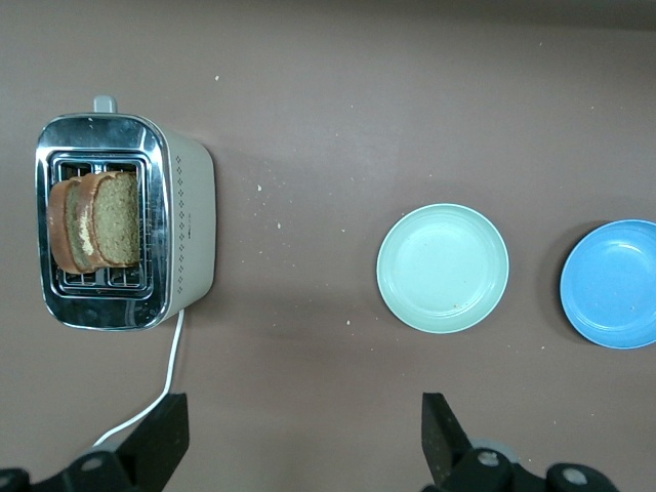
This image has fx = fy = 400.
Input: Tell me the coordinates of the slice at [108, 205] in the camera's frame of reference, where the axes are x right, y down, z forward, in meters.
Output: (-0.240, -0.048, 0.423)
Input: What would the camera-frame (x right, y down, z forward) coordinates of the toaster be, in meters, if you shifted the origin to the gripper's fingertips?
Output: (-0.217, -0.008, 0.291)
